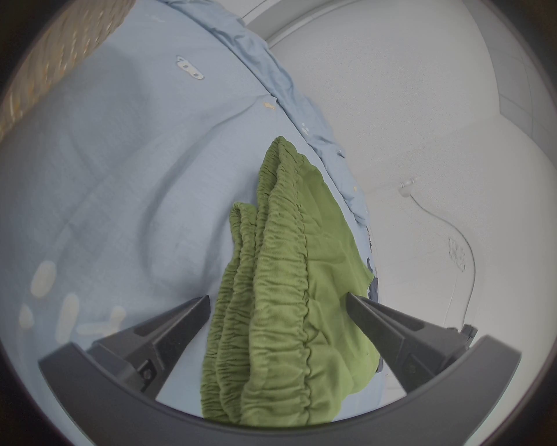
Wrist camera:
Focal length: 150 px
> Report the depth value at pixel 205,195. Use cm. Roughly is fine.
10 cm
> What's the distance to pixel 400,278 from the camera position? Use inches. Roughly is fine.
29 in
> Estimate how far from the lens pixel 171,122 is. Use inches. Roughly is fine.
3 in
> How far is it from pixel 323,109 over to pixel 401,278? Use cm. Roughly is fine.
145 cm
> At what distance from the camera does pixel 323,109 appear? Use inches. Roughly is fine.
44 in
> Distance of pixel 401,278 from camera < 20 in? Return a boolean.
false
